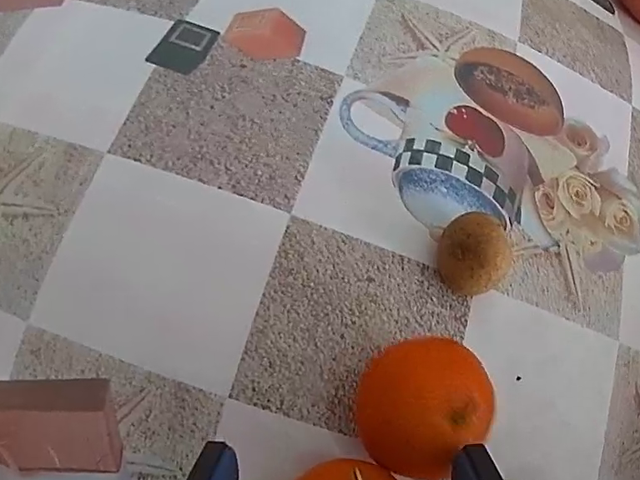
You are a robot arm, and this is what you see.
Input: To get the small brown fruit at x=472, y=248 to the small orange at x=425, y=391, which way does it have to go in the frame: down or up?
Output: Down.
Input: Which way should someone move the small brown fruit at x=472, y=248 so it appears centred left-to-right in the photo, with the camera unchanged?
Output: Left.
